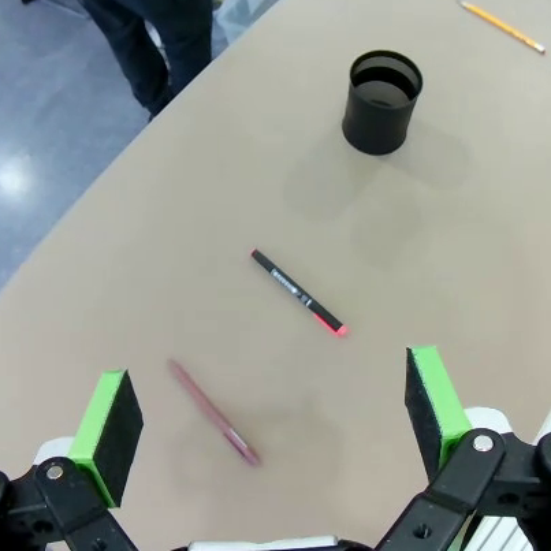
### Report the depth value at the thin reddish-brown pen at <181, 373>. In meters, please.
0.508

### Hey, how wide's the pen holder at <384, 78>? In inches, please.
2.9

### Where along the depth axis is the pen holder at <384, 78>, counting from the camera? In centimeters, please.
55.8

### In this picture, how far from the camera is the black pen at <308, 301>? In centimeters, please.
52.5

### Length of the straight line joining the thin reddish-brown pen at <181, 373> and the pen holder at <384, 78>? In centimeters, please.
40.7

